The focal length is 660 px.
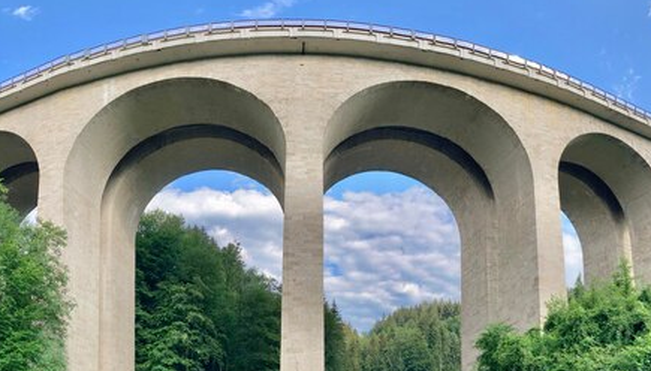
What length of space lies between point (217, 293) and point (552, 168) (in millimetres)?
21958

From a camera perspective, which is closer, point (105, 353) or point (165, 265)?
point (105, 353)

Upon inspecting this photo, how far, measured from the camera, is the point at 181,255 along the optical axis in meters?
40.5

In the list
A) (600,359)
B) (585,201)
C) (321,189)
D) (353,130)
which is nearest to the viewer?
(600,359)

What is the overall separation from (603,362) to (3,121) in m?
26.0

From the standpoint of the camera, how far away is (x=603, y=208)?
3795 centimetres

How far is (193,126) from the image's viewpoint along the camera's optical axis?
3252 centimetres

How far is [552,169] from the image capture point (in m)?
30.2

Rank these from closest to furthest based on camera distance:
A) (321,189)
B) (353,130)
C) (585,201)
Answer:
1. (321,189)
2. (353,130)
3. (585,201)

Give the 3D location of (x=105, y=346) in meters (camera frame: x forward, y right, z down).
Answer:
(29.91, -10.02, 7.33)

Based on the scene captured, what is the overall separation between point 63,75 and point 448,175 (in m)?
19.8

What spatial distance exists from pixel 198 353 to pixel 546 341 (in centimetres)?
2122

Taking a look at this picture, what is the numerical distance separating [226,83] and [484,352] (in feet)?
50.0

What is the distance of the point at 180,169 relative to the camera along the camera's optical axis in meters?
35.5

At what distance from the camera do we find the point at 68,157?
27.5 metres

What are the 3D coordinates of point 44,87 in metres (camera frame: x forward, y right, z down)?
(28.64, -12.18, -4.24)

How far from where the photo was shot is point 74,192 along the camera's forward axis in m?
28.1

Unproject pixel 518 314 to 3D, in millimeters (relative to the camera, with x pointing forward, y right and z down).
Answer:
(29796, 8701, 5838)

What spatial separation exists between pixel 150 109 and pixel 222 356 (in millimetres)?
17644

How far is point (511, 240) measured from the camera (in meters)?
31.4

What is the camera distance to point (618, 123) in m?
33.5

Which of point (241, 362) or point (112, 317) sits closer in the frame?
point (112, 317)

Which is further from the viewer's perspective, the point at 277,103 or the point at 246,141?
the point at 246,141
